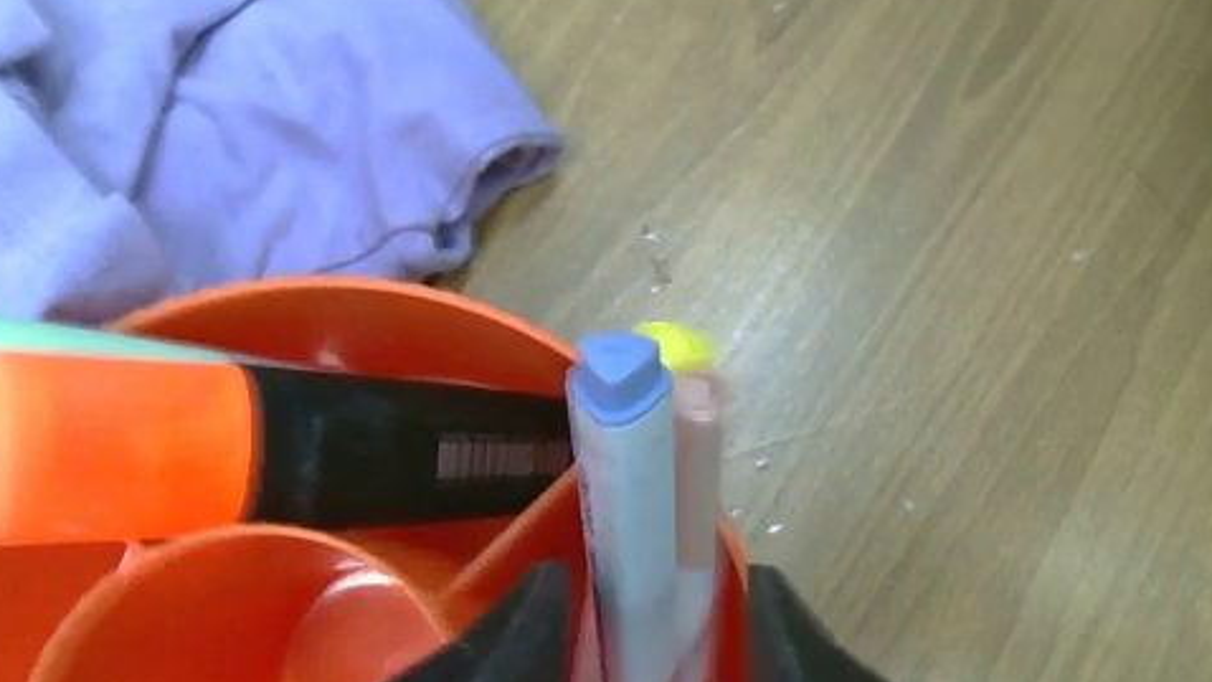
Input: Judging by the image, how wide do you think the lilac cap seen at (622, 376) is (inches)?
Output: 0.5 inches.
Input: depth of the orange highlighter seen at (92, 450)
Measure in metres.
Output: 0.129 metres.
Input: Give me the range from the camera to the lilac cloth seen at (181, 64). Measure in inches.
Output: 9.5 inches.
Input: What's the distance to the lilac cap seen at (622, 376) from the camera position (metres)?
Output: 0.122 metres.
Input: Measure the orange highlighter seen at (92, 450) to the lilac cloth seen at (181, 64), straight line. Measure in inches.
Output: 6.1 inches.
